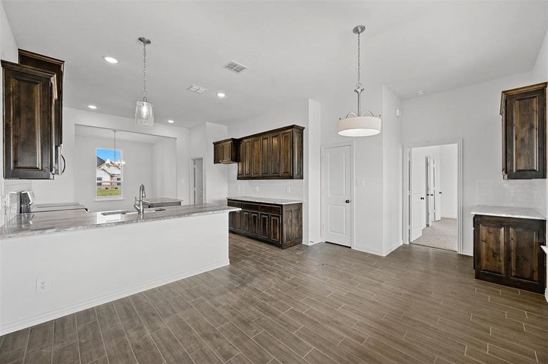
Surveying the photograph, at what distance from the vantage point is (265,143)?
552 centimetres

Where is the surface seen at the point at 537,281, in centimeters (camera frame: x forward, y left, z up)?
(283, -306, -116)

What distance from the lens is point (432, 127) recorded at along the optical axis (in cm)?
461

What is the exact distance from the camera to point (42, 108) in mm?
2285

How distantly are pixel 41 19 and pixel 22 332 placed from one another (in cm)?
306

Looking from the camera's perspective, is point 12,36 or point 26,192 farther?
point 26,192

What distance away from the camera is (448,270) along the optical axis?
3590 millimetres

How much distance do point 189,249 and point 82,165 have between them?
313 inches

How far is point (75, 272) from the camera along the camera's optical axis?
2533 mm

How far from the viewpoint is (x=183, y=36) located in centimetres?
283

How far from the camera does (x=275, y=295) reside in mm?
2834

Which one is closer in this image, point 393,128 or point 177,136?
point 393,128

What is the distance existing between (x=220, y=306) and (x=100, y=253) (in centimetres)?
145

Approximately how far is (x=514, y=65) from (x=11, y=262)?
21.1 feet

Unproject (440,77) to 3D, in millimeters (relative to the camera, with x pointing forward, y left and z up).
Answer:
(3900, -2657, 1666)

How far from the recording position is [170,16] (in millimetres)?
2486

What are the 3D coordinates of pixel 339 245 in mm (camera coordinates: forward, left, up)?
(4934, -1333, -1284)

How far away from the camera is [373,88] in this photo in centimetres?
432

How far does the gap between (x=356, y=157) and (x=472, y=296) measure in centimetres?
265

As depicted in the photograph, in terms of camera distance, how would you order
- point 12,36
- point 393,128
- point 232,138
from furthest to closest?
point 232,138
point 393,128
point 12,36

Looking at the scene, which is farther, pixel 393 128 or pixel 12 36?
pixel 393 128

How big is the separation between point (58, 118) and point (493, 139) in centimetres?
616

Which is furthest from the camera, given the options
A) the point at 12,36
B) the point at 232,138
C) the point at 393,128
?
the point at 232,138
